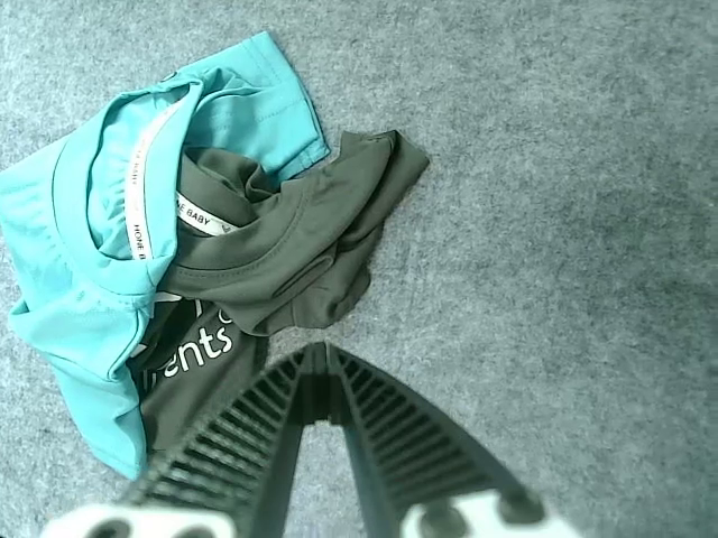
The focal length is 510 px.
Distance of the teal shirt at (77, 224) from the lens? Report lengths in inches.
10.5
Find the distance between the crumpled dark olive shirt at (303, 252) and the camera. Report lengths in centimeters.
26.8
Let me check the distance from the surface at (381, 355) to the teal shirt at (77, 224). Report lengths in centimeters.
17.7
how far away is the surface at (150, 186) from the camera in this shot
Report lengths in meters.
0.258
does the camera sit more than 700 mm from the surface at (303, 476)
no
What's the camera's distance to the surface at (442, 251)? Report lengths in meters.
0.285
